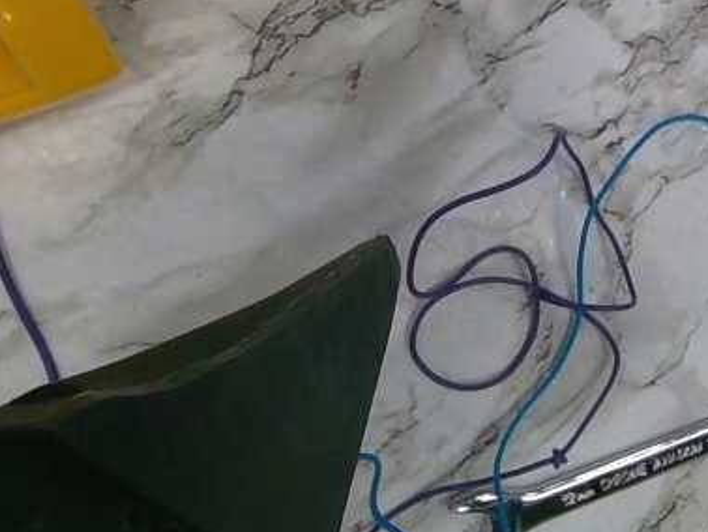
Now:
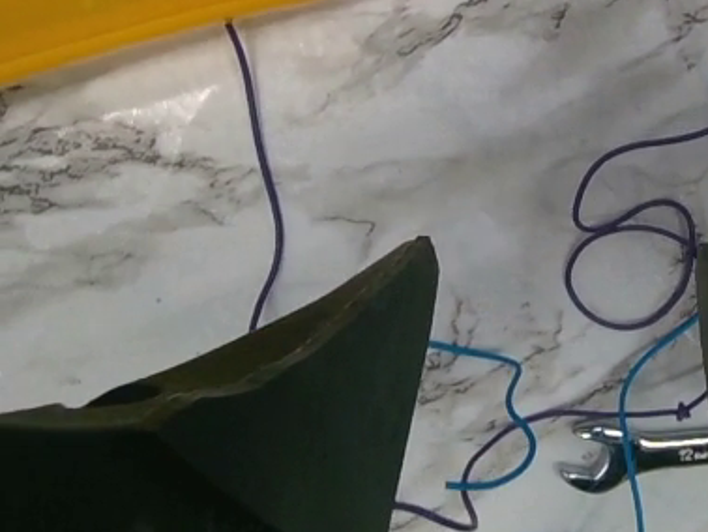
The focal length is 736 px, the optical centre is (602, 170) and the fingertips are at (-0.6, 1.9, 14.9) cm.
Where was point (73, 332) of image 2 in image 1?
out of view
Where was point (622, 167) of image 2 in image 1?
[451, 222]
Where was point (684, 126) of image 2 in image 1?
[507, 168]
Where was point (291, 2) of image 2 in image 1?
[23, 110]
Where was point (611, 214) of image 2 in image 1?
[446, 273]
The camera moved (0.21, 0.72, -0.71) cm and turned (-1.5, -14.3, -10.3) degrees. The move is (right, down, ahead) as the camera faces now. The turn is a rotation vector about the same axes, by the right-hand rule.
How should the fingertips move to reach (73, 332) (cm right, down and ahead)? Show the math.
In image 1: out of view, so can't triangulate
Depth ≈ 20.3 cm
Right of the camera ≈ -14.8 cm
Down from the camera ≈ 4.5 cm
From the fingertips = (right, down, depth) - fingertips = (-14.8, 4.5, 20.3) - (-0.6, 1.9, 14.9) = (-14.2, 2.6, 5.4) cm
Between the fingers? no
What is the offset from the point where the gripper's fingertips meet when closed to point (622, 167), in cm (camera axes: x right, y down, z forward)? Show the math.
In image 1: (451, 222)
Lens distortion: small
Without the rotation = (451, 222) rotated by (1.5, 14.3, 10.3) degrees = (631, 191)
Disparity in y = 191 - 167 = 24 px
Pixels from centre = 191 - 170 = 21 px
Depth = (focal length * move down - pixels from centre * move ahead) / disparity = (736 * 0.72 - 21 * (-0.71)) / 24 = (529.92 - (-14.91)) / 24 = 544.83 / 24 = 22.7 cm
Right of the camera = (x - centre x) * depth / focal length = (622 - 602) * 22.7 / 736 = 0.6 cm
Down from the camera = (y - centre y) * depth / focal length = (167 - 170) * 22.7 / 736 = -0.1 cm
From the fingertips = (right, down, depth) - fingertips = (0.6, -0.1, 22.7) - (-0.6, 1.9, 14.9) = (1.2, -2.0, 7.8) cm
Between the fingers? no
